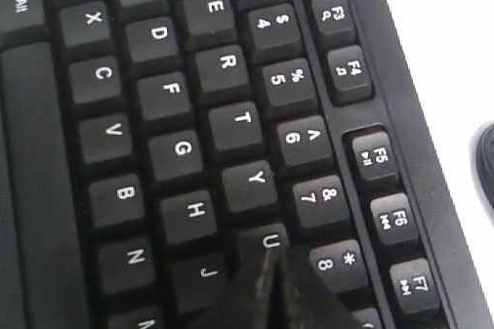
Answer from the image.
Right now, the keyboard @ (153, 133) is 0.063 meters from the gripper tips.
